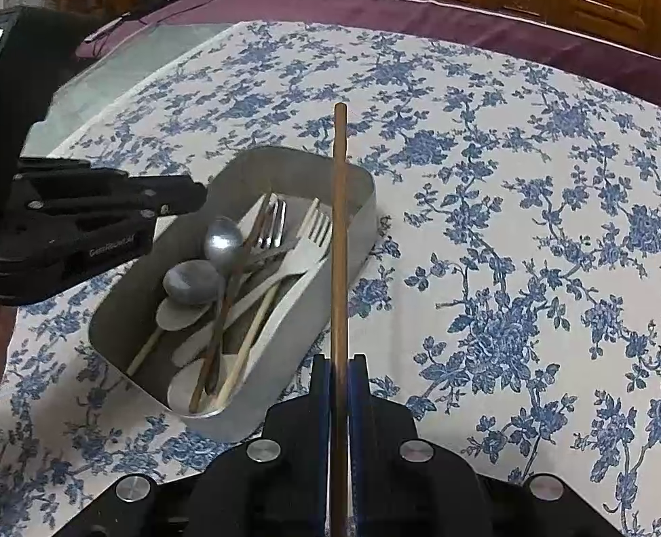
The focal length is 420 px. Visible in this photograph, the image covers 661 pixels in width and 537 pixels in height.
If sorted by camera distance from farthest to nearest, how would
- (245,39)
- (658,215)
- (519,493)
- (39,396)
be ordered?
(245,39) > (658,215) > (39,396) > (519,493)

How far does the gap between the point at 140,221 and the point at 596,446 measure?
0.278m

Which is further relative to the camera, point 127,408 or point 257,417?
point 127,408

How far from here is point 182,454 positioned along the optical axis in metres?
0.234

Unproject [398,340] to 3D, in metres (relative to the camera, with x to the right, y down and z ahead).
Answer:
(0.045, 0.047, 0.270)

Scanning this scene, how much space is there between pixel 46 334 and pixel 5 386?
0.209 ft

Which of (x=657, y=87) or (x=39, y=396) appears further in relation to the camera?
(x=657, y=87)

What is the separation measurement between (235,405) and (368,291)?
131 millimetres

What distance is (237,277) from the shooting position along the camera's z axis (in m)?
0.297

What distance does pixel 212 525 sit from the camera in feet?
0.187

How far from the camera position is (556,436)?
0.213 metres

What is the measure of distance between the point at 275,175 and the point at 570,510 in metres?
0.327

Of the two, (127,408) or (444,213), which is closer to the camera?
(127,408)

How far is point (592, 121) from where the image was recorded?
0.401 m

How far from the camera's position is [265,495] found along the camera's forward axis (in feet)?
0.228

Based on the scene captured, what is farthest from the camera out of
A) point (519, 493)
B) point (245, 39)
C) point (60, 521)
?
point (245, 39)

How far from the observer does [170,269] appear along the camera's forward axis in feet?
0.967

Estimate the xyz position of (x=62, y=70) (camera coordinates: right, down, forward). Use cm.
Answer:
(-9.0, -6.6, 10.7)

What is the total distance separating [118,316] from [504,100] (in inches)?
17.95

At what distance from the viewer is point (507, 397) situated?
23.4 centimetres

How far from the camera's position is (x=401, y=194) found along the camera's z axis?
0.352 metres

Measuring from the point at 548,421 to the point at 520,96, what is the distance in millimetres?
386

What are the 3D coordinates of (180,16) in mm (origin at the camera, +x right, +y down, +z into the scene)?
(-530, -879, 1202)
